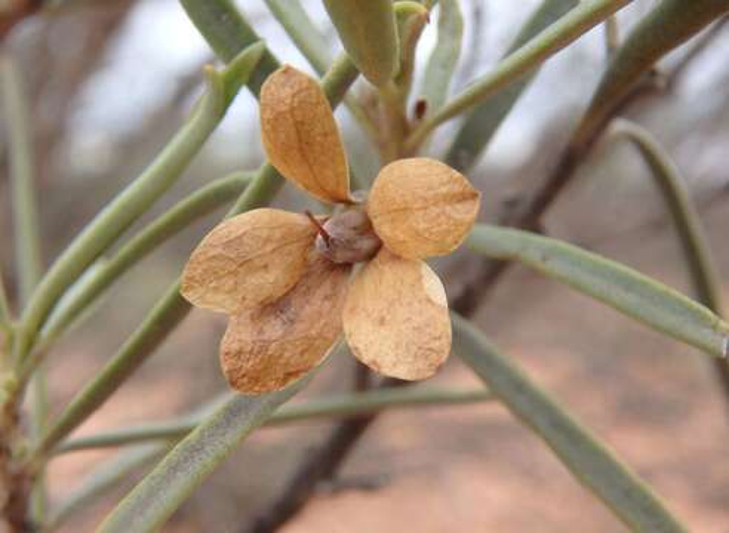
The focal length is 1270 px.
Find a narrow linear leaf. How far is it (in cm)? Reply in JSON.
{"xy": [289, 413], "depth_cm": 15.6}
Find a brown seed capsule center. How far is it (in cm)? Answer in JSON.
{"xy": [347, 237], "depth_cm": 11.1}
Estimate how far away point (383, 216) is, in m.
0.106
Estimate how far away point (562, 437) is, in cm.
13.1
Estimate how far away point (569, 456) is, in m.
0.128
